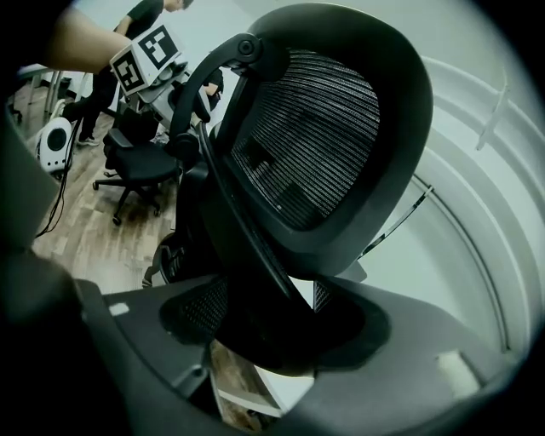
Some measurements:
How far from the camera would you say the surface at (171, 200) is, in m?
approx. 1.124 m
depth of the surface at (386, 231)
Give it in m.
approx. 0.719 m
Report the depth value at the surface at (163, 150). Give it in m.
approx. 0.846 m
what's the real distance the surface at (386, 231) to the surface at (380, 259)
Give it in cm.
approx. 19.7 cm
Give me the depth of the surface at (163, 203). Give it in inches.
approx. 39.9 in
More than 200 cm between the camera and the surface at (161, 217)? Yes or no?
no
